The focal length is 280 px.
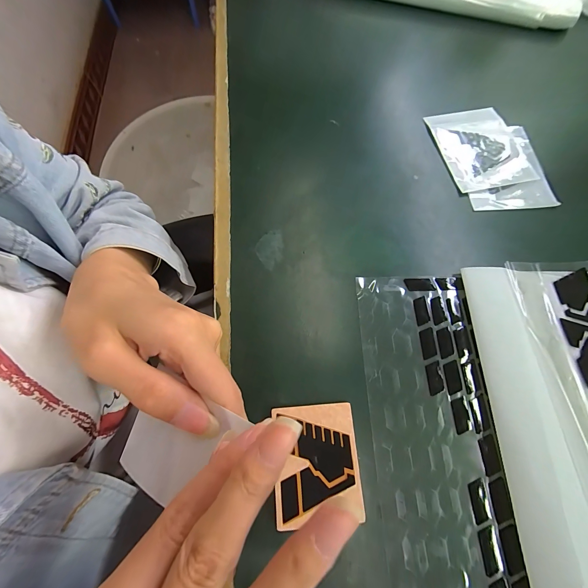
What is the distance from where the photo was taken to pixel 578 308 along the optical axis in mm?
226

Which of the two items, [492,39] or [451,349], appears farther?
[492,39]

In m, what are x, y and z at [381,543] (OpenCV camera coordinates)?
(0.054, 0.154, 0.174)

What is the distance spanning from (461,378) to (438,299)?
0.062m

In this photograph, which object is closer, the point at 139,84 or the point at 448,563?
the point at 448,563

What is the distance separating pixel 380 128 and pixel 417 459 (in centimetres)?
51.7

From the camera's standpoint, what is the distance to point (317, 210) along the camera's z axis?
635 millimetres

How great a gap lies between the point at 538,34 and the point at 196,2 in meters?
1.944

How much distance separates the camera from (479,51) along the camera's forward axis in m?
0.378

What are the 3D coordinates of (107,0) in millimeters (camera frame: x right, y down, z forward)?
(-976, -1534, 1476)

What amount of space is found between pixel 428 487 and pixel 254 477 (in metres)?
0.150

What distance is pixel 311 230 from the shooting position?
0.654 meters

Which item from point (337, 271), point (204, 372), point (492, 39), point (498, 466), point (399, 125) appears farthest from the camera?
point (337, 271)

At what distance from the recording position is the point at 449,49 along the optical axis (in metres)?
0.386

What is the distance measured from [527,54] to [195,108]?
26.69 inches

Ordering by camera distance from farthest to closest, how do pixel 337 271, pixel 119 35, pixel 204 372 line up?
pixel 119 35
pixel 337 271
pixel 204 372

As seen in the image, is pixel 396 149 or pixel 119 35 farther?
pixel 119 35

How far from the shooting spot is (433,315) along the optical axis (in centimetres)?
22.5

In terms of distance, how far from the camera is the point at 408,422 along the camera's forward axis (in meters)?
0.198

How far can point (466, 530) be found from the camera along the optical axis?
0.582ft

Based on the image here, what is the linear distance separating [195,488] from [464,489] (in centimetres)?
17.7

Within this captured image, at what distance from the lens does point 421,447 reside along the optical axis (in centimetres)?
19.3

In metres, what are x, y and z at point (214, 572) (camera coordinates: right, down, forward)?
(-0.025, 0.086, 0.087)
